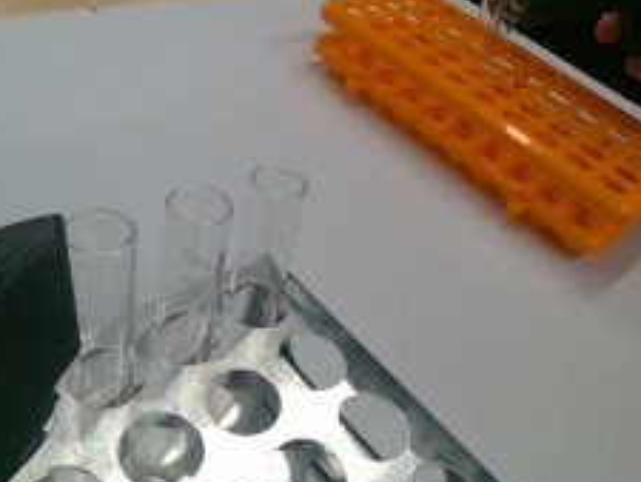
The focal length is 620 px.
- Give the pixel coordinates of the metal tube rack.
- <280, 452>
- From the camera, how far is the surface at <340, 109>? Round it. Use a full sentence.
- Along the camera's viewing axis, the surface at <340, 109> is 16 inches out.
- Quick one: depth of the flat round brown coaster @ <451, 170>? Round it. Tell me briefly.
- I can't spot any flat round brown coaster.
